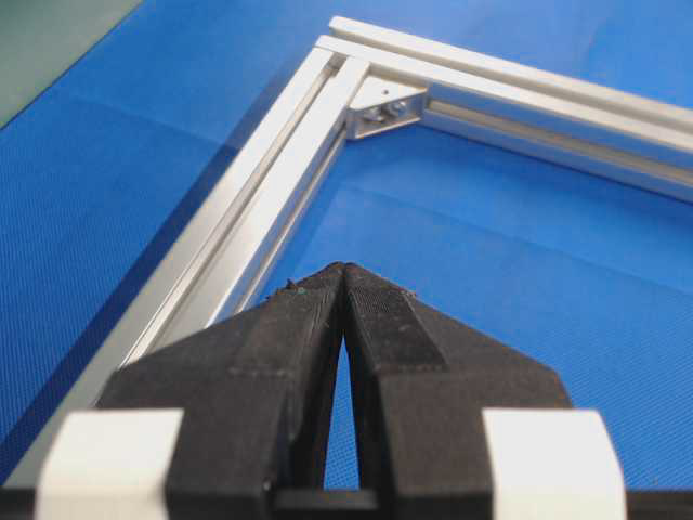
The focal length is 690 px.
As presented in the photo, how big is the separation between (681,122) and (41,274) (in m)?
0.278

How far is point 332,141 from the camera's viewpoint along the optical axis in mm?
310

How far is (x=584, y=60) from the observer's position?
0.375 meters

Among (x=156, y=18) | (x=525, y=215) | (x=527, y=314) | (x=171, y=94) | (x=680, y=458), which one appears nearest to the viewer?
(x=680, y=458)

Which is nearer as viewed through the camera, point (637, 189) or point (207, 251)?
point (207, 251)

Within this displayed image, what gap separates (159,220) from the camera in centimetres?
28.8

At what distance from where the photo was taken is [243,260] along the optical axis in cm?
24.0

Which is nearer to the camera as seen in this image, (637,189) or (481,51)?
(637,189)

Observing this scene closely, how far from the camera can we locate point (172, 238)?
0.924 feet

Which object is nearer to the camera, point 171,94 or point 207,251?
point 207,251

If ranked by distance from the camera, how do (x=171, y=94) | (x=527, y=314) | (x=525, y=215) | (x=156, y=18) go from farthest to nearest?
(x=156, y=18) > (x=171, y=94) > (x=525, y=215) > (x=527, y=314)

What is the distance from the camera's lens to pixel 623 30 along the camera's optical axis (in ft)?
1.297

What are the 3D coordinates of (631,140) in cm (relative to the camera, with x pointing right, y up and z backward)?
(13.0, 5.0, -30.0)

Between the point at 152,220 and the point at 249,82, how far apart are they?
10.0 cm

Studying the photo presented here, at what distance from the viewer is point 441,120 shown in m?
0.324

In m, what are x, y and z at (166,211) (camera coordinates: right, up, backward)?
(-0.071, 0.018, -0.291)

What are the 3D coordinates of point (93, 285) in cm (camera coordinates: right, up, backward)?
(-9.3, -1.2, -26.5)

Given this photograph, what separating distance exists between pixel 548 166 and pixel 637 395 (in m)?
0.117

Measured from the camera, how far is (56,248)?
27.6cm

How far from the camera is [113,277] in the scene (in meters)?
0.268

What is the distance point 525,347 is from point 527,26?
0.218 metres

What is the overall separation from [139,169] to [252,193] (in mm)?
68

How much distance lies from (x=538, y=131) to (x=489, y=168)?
0.028 metres
